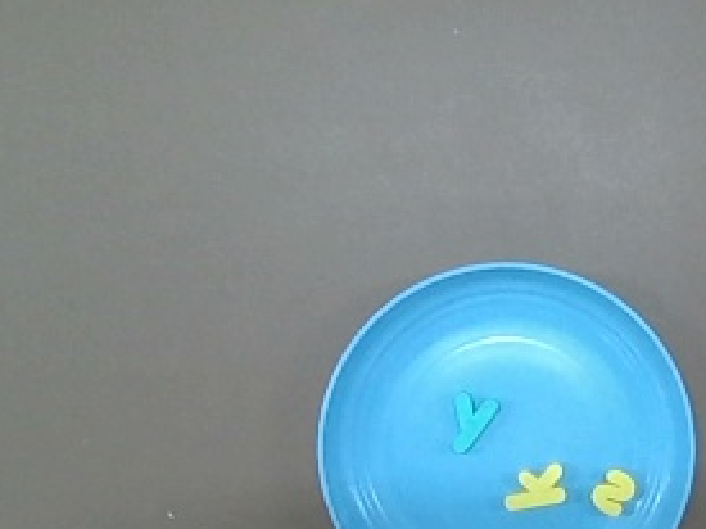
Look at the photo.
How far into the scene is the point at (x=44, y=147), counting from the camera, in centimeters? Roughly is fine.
58 centimeters
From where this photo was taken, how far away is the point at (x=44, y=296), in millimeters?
574 millimeters
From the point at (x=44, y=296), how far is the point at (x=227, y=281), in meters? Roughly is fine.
0.10 meters
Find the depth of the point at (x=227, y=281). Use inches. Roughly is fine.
22 inches
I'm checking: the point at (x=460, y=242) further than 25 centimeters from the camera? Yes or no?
Yes
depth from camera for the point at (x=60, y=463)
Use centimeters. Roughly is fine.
57 centimeters
